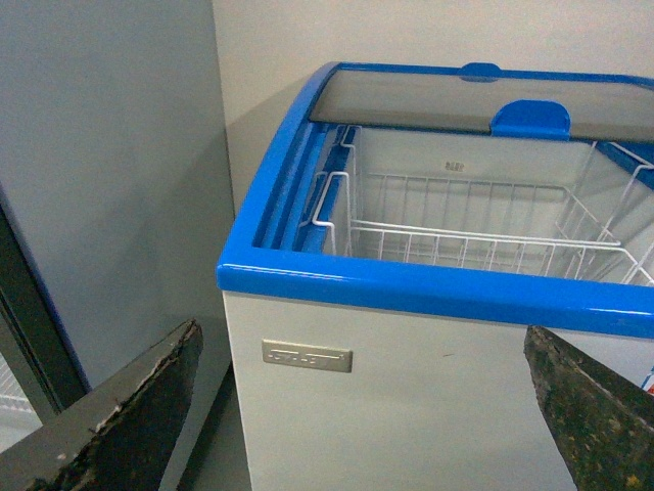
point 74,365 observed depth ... 46.7 cm
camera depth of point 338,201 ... 48.9 cm
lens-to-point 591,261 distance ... 61.2 cm
